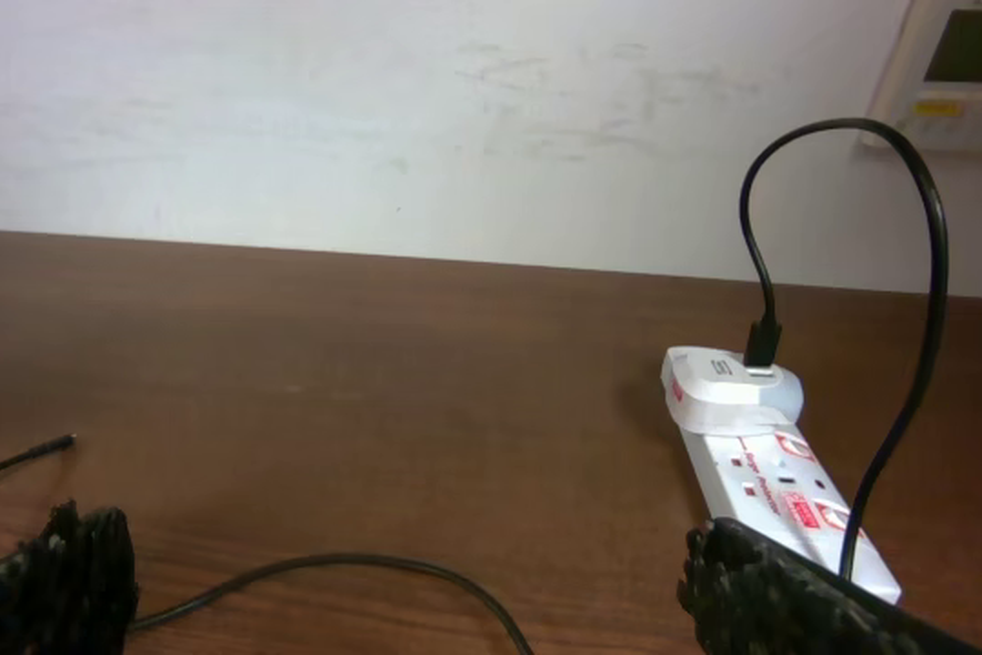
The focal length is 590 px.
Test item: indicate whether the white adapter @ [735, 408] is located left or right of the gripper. right
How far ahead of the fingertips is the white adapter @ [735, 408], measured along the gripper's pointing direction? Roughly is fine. Looks like 8 in.
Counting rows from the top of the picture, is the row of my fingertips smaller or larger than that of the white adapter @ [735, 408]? The row number is larger for the fingertips.
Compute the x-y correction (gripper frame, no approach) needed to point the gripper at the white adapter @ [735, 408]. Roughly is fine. It's 7 in to the right and 4 in down.
